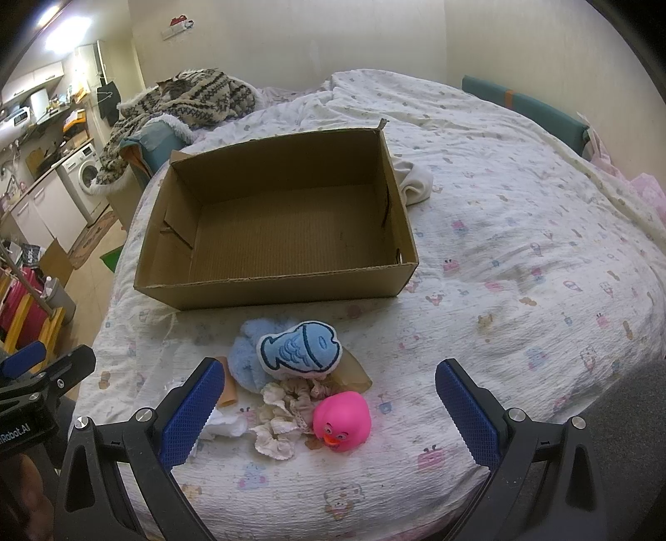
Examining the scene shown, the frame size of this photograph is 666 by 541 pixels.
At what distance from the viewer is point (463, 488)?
0.434ft

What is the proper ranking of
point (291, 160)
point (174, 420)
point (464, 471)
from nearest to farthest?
point (174, 420), point (464, 471), point (291, 160)

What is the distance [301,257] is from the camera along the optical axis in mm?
316

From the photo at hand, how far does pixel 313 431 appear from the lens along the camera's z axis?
0.603 feet

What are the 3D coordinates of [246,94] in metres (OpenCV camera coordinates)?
(-0.361, -0.828, 0.816)

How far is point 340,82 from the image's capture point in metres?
1.024

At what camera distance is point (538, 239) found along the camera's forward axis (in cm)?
30.0

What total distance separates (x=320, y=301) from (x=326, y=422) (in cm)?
15.0

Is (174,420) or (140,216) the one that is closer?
(174,420)

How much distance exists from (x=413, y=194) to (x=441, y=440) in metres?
0.330

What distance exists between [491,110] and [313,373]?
119.7 cm

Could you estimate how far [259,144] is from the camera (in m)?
0.267

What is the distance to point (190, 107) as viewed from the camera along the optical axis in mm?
570

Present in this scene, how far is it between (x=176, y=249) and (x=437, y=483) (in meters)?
0.379

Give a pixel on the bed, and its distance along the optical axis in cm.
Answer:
[520,258], 28.5 cm

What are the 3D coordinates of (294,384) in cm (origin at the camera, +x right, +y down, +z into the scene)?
(-3.1, 8.0, 20.4)

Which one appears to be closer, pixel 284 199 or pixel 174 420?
pixel 174 420

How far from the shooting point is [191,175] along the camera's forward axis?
0.294 meters
